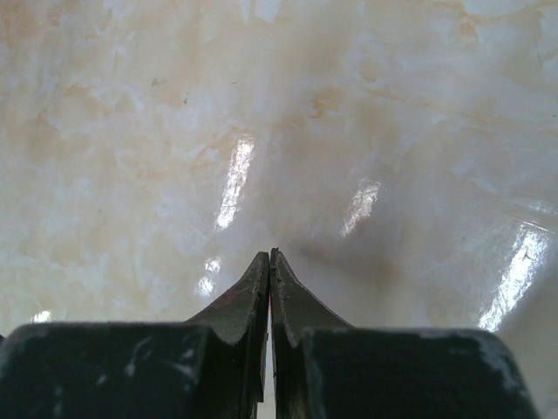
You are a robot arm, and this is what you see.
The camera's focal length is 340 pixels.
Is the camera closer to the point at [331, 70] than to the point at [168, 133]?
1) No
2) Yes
2
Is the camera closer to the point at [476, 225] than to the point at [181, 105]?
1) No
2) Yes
2
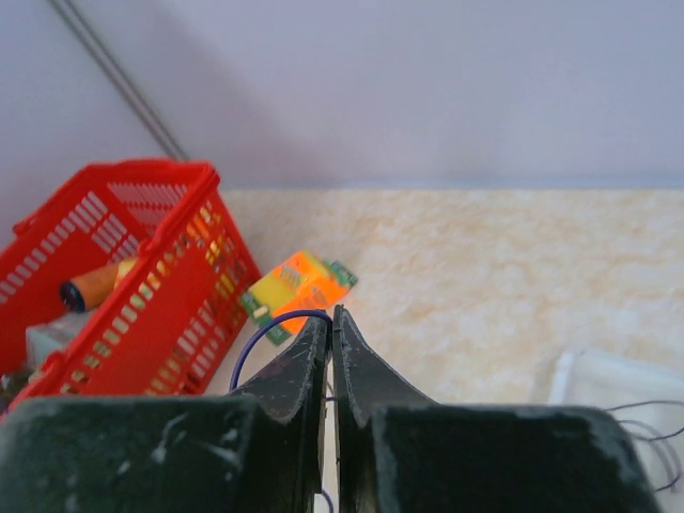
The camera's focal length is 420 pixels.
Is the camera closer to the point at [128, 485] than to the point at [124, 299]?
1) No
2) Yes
2
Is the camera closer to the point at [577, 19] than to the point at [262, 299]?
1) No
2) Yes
2
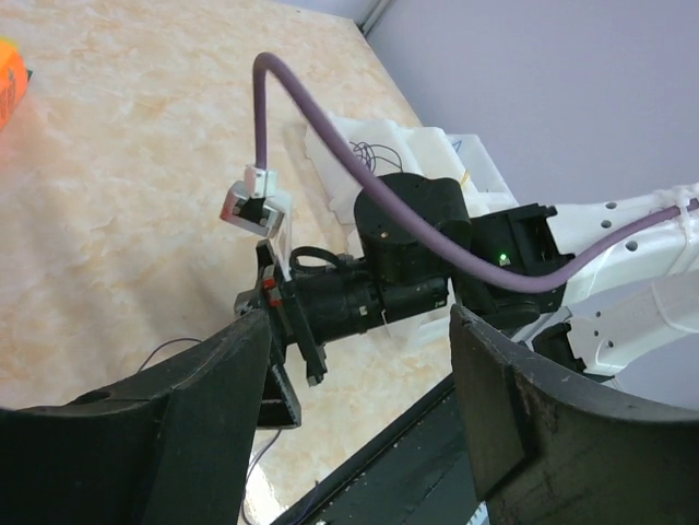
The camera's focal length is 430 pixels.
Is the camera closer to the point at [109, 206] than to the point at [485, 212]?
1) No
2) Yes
2
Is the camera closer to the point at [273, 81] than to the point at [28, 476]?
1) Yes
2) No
2
